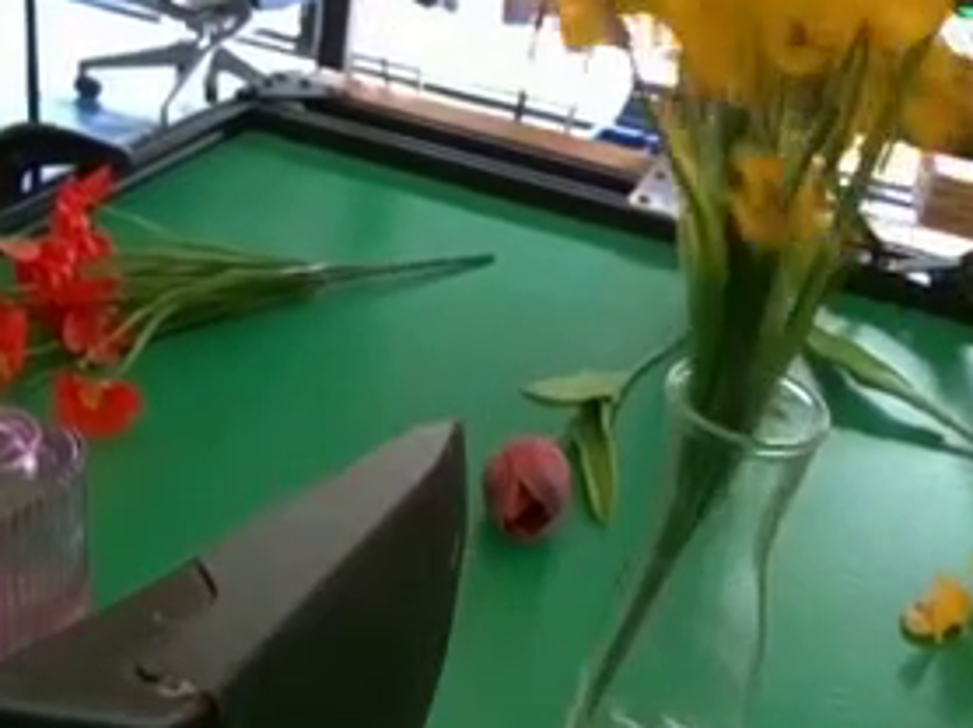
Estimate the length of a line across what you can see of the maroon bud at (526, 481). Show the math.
Real size ≈ 4.1 cm
Edge pixels: (526, 439), (526, 540)
Size in the image = 540 - 439 = 101 px
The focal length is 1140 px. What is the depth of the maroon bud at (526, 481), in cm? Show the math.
Distance from the camera = focal length * real size / size in the image = 1140 * 4.1 / 101 = 46.3 cm
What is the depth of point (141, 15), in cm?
331.4
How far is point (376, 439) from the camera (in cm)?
50.5
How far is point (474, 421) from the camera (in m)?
0.533
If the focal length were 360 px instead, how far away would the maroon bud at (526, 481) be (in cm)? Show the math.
Distance from the camera = focal length * real size / size in the image = 360 * 4.1 / 101 = 14.6 cm
